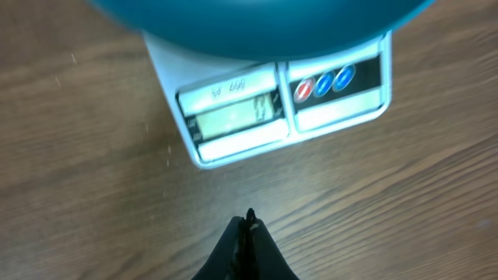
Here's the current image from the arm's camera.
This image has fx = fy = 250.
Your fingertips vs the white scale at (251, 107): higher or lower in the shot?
lower

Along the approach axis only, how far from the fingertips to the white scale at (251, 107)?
roughly 9.5 cm

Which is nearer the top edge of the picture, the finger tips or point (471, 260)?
the finger tips

